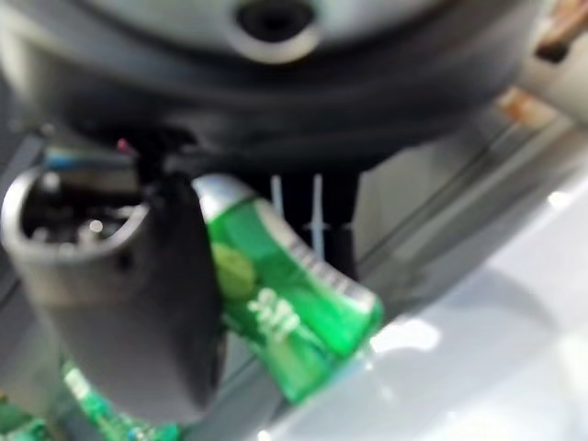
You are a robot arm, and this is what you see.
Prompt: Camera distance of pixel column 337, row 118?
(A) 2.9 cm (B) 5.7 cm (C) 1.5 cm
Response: B

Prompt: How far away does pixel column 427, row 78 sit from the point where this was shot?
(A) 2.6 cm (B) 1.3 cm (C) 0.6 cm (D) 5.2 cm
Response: D

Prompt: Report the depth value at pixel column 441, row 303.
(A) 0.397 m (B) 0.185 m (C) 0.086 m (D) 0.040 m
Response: C

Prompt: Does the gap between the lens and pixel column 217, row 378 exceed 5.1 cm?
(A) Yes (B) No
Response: A

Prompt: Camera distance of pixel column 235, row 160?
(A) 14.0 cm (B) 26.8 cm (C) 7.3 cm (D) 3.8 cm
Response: C

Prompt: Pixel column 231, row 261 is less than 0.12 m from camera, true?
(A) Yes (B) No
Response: A

